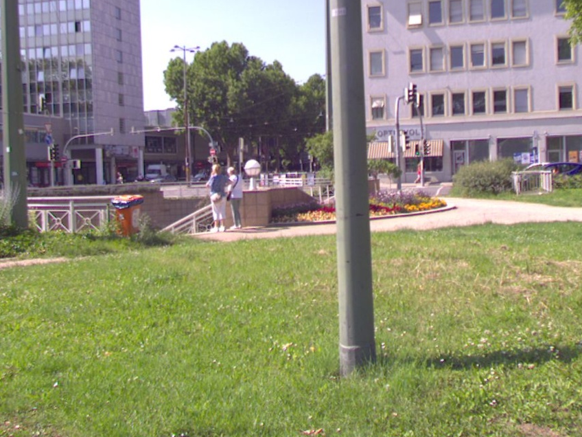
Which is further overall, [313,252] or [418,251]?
[313,252]

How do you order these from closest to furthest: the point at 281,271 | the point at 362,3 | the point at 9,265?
the point at 362,3, the point at 281,271, the point at 9,265

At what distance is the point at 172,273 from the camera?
292 inches

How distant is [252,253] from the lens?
8.72 meters

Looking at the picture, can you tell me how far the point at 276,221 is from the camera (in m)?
18.1

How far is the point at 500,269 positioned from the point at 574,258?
3.64ft

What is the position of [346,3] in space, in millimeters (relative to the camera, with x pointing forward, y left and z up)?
(4087, -341, 1271)

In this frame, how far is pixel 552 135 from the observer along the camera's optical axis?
171ft

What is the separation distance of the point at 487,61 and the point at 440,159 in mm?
8425

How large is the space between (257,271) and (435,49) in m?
50.7

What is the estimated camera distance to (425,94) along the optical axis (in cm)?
5475

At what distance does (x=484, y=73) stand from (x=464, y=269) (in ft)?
165

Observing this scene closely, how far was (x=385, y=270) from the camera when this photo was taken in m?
6.47

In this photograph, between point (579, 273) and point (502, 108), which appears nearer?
point (579, 273)

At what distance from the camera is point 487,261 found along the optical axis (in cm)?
677

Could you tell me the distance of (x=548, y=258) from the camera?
690 centimetres

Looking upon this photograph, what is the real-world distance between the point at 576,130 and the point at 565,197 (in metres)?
28.8

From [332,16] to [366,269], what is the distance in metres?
3.08

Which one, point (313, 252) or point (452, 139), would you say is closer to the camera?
point (313, 252)

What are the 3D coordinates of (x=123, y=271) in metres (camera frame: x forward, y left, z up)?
(8.07, 1.94, -0.59)

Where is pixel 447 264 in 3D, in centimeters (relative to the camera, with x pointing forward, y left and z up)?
(657, -150, -42)

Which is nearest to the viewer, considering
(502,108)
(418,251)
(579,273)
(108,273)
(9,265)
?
(579,273)

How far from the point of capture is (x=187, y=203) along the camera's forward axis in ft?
123
